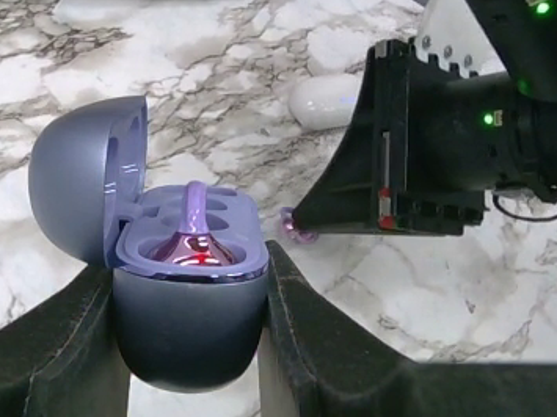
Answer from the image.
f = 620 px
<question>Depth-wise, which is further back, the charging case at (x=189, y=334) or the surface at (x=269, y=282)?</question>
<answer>the surface at (x=269, y=282)</answer>
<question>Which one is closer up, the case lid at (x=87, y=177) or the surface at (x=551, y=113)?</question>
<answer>the case lid at (x=87, y=177)</answer>
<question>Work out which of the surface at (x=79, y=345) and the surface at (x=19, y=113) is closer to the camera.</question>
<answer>the surface at (x=79, y=345)</answer>
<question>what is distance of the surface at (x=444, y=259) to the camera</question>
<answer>approx. 44.2cm</answer>
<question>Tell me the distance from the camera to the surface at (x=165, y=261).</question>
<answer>approx. 10.5cm</answer>
